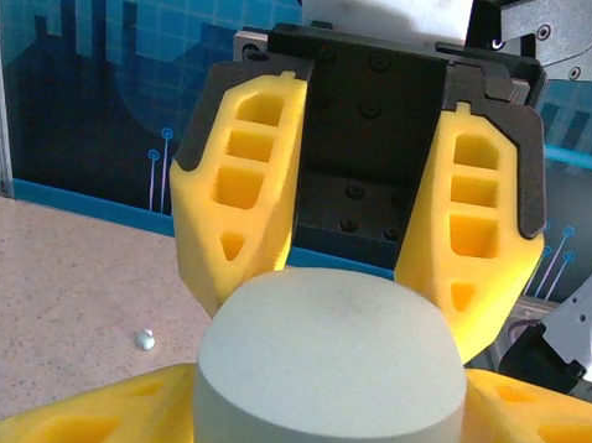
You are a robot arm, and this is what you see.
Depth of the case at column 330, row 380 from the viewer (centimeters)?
6.0 cm from the camera.
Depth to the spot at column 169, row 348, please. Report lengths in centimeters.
Close to 53.0 cm.
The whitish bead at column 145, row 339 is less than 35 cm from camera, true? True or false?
false
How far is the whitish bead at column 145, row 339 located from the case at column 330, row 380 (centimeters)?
Around 50.2 cm.
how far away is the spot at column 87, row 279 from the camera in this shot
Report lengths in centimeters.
Depth: 60.6 cm.
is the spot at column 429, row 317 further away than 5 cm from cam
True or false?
true
